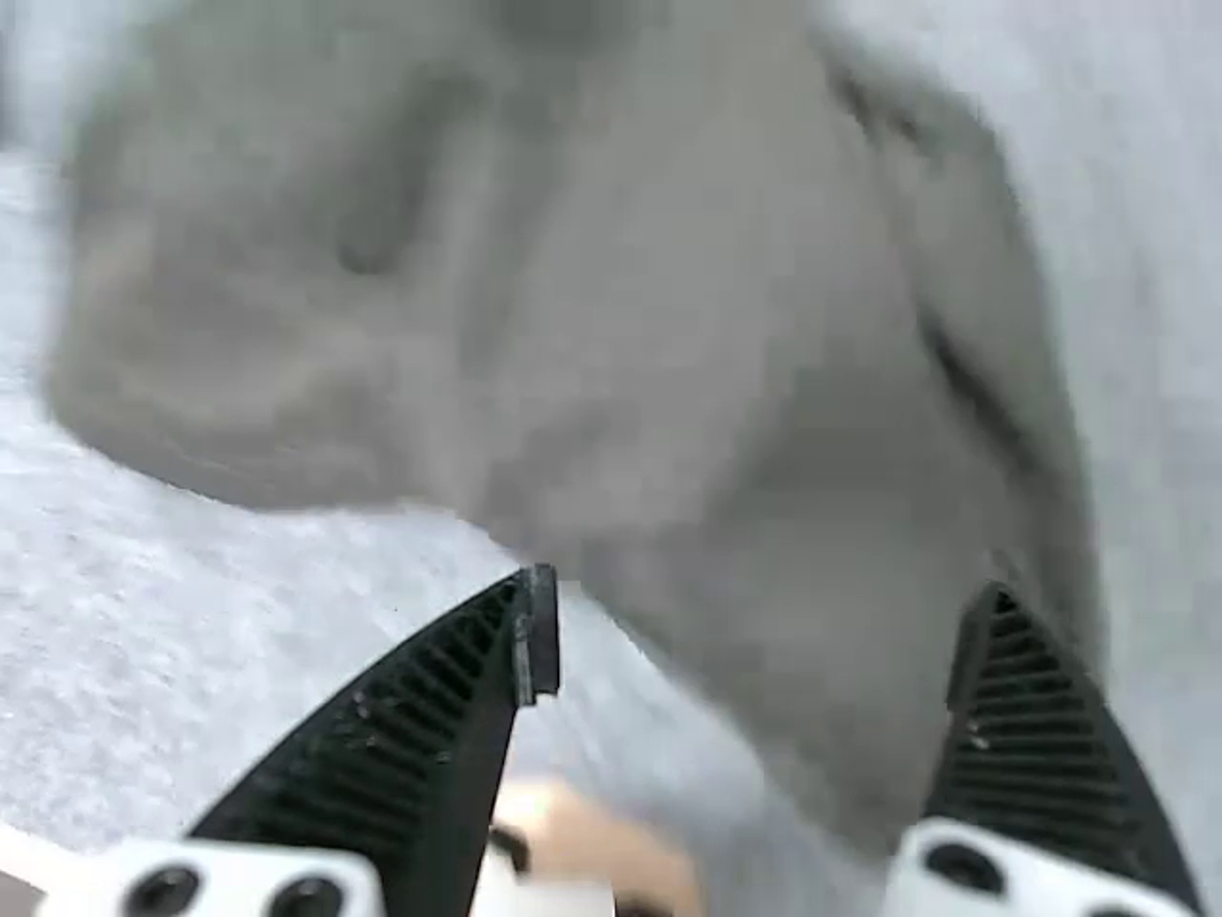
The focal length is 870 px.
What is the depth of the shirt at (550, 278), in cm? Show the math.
Physical span ≈ 29.7 cm
Edge pixels: (130, 54), (1092, 567)
Span in the image = sqrt((1092 - 130)^2 + (567 - 54)^2) = 1090 px
Distance from the camera = focal length * physical span / span in the image = 870 * 29.7 / 1090 = 23.7 cm
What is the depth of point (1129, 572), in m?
0.252
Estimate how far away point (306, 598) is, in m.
0.254
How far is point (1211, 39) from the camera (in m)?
0.227
